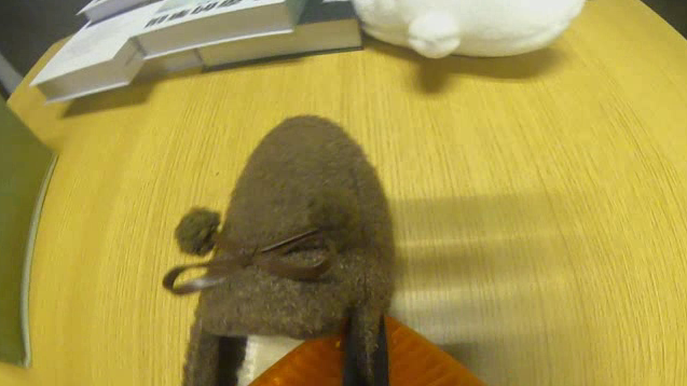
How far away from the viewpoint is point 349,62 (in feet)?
0.921

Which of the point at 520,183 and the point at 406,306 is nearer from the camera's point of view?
the point at 406,306

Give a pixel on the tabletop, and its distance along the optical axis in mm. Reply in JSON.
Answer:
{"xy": [585, 214], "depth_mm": 178}

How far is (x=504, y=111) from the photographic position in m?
0.229

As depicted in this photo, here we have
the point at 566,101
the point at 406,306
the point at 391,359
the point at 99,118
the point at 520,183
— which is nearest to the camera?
the point at 391,359

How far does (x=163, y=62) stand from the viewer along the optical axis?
297 mm

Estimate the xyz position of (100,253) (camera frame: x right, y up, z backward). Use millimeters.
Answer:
(-185, -53, -220)

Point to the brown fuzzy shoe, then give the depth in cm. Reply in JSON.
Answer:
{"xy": [297, 235], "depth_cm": 14.5}

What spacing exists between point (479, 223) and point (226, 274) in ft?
0.447

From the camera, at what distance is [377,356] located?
4.33 inches

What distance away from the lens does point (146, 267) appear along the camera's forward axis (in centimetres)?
20.7

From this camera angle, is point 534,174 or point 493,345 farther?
point 534,174

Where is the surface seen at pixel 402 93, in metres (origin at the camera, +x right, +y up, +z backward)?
(0.044, 0.086, -0.252)

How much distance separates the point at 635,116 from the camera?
8.29 inches

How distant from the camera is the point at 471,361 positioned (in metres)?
0.149

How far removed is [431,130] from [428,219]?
7.4 centimetres

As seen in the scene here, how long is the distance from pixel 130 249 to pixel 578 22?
49.5 cm

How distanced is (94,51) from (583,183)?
452 millimetres

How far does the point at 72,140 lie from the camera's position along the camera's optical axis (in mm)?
299
